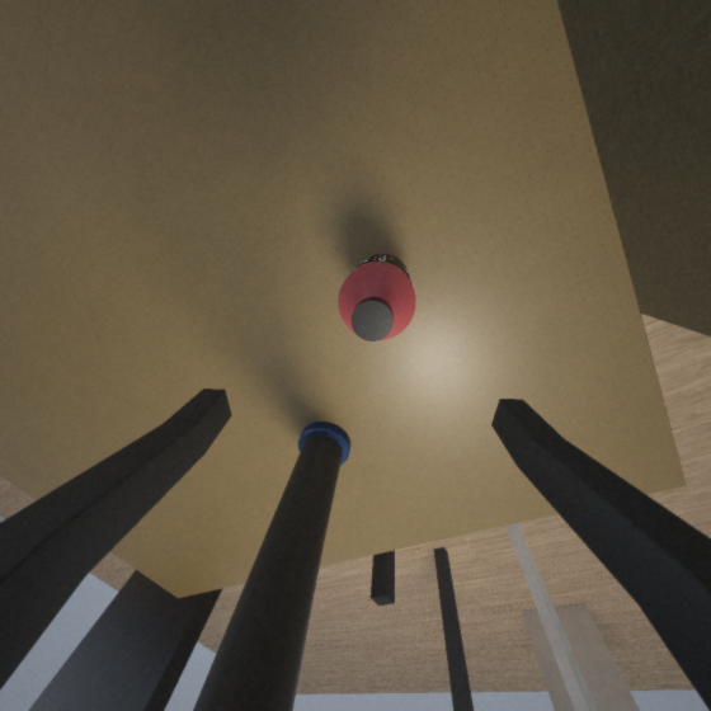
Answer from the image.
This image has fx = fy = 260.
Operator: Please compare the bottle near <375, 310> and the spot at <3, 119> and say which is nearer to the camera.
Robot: the bottle near <375, 310>
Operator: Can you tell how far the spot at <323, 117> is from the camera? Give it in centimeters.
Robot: roughly 26.6 centimeters
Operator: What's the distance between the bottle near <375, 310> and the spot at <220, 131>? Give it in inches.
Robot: roughly 11.2 inches
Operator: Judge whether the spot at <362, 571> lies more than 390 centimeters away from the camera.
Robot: no
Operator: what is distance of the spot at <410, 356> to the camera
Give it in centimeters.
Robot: roughly 36.6 centimeters
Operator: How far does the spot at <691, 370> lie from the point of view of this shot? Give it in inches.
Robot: roughly 44.3 inches
